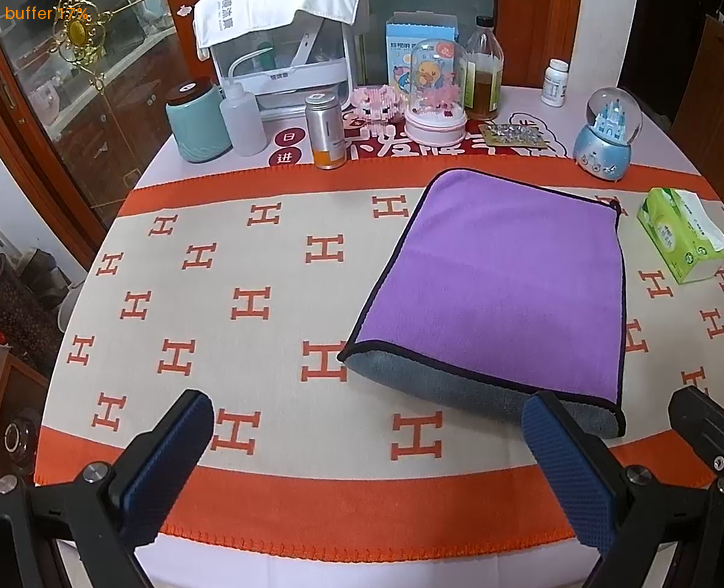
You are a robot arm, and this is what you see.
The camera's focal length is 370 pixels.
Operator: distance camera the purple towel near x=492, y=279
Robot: 405 mm
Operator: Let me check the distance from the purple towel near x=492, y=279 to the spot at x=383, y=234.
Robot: 147 mm
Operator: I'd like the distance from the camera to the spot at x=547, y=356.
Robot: 347 mm
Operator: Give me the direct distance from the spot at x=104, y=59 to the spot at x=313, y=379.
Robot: 965 mm
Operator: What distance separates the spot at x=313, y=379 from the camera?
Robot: 361 mm
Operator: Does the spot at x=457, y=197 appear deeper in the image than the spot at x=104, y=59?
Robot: no
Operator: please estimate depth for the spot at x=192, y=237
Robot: 492 mm
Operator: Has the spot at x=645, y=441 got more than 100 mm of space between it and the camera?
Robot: yes
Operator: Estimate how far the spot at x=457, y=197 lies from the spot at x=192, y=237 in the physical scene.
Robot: 379 mm
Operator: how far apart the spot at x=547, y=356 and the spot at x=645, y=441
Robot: 153 mm
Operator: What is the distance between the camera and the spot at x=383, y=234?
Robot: 462 mm
